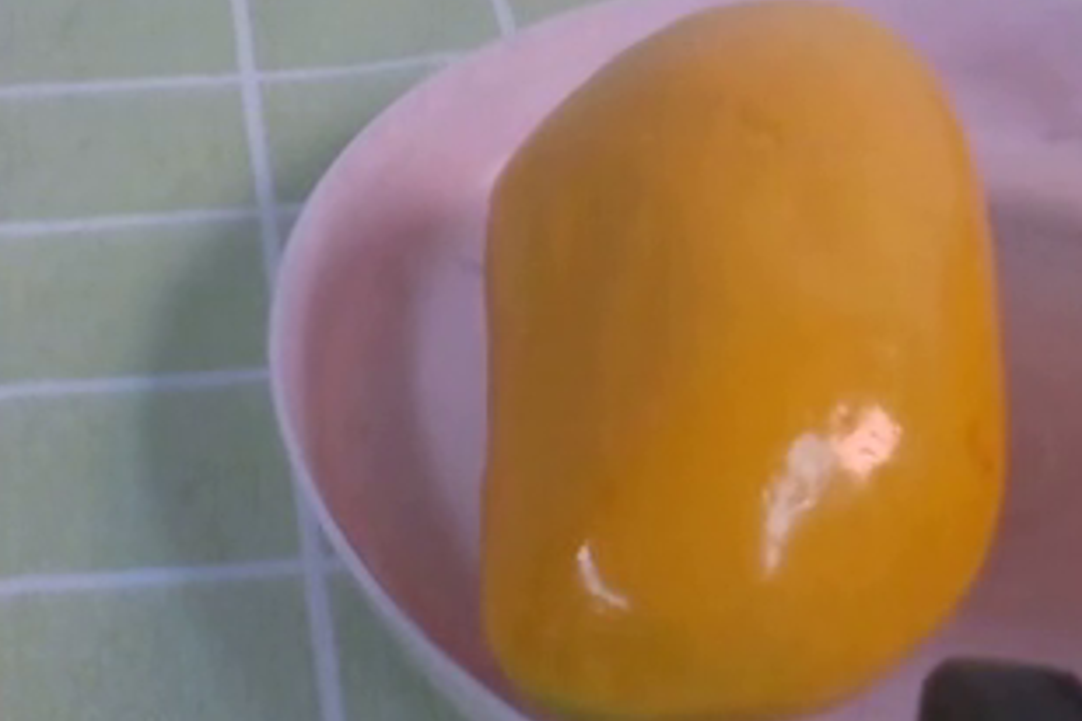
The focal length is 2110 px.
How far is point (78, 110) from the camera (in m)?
0.373
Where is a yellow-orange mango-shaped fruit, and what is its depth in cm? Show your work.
Pixel: (747, 386)
Endpoints: (491, 364), (999, 364)
Size in pixels = 999 − 491 = 508 px
Actual size ≈ 5.9 cm
Depth = focal length × actual size / size in pixels = 2110 × 5.9 / 508 = 24.5 cm
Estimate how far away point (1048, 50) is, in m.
0.351
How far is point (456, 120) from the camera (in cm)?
33.8
